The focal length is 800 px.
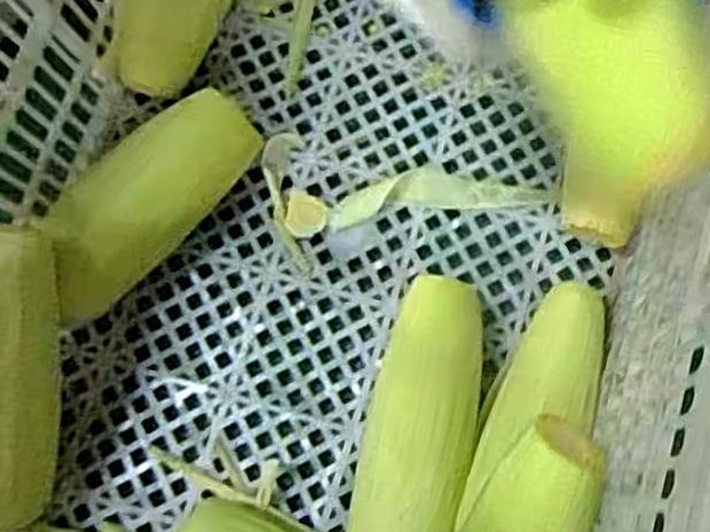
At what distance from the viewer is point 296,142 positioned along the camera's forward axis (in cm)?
59.6

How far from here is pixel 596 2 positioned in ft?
0.916

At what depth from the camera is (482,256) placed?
55.0cm

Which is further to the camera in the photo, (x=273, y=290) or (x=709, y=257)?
(x=273, y=290)

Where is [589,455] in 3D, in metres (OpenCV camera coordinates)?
(0.108, 0.088, 0.352)

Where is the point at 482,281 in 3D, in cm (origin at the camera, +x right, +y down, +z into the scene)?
(8.9, 1.1, 54.7)

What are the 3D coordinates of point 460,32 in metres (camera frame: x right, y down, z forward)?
(0.045, -0.096, 0.333)

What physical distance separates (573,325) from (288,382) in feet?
0.646

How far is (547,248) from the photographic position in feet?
1.785

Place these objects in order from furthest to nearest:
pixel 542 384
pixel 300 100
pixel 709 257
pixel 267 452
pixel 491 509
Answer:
1. pixel 300 100
2. pixel 267 452
3. pixel 542 384
4. pixel 491 509
5. pixel 709 257

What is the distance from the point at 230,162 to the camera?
1.855ft

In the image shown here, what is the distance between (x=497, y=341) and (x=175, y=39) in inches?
11.92

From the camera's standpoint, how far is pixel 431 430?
18.18 inches

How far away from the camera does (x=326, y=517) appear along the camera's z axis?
52.1 centimetres

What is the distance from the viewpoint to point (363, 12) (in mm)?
612

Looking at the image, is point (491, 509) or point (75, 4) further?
point (75, 4)

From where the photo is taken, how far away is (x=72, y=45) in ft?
1.844

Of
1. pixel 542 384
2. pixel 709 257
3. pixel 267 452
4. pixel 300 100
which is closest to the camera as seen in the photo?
pixel 709 257

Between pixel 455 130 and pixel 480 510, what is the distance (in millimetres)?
300

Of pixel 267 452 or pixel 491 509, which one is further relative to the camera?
pixel 267 452

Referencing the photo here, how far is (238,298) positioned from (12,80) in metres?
0.187

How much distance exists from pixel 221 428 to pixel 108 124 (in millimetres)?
237

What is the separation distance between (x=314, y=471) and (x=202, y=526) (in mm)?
80
